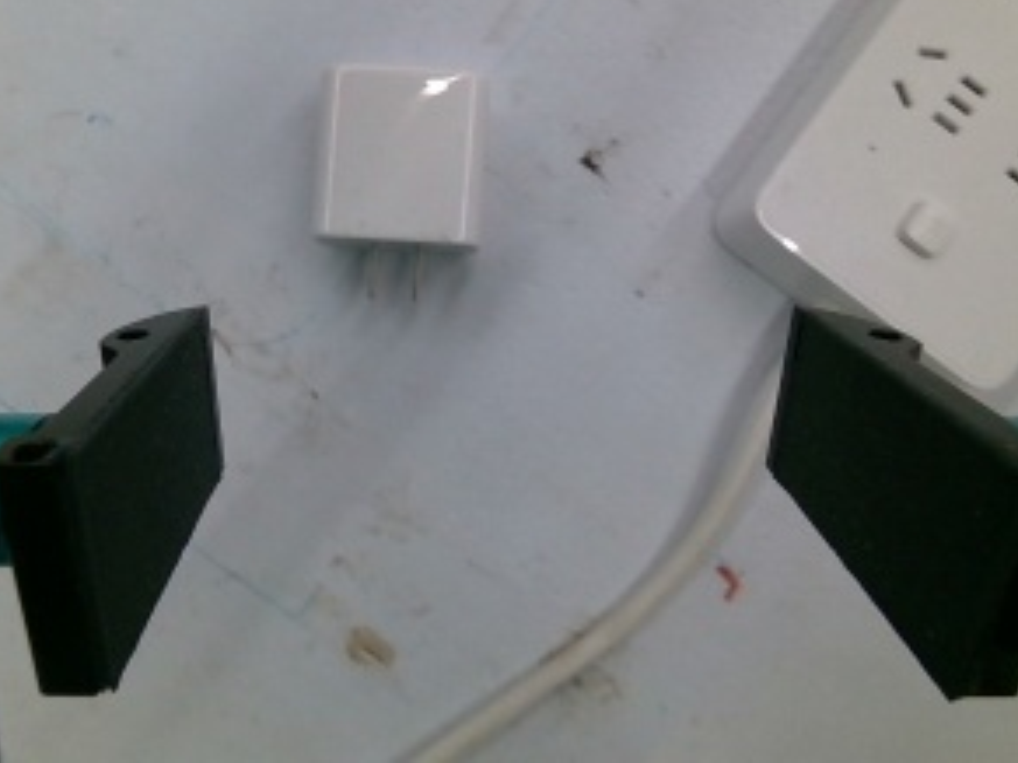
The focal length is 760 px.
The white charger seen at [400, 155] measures 4.5 cm across.
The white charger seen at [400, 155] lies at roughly 21.1 cm from the camera.
